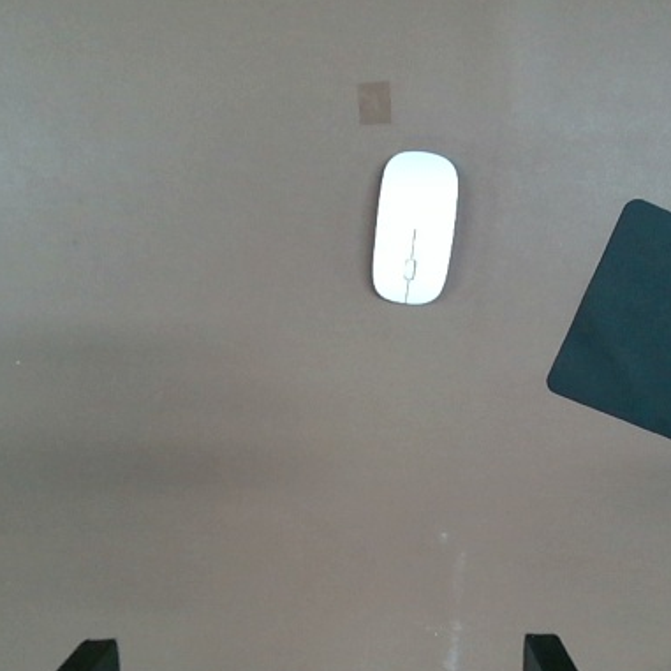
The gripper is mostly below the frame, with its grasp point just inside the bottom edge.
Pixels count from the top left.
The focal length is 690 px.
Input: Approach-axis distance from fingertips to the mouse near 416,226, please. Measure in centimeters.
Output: ~35.7 cm
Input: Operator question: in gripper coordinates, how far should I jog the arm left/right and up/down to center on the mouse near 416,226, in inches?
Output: right: 1.8 in / up: 6.1 in
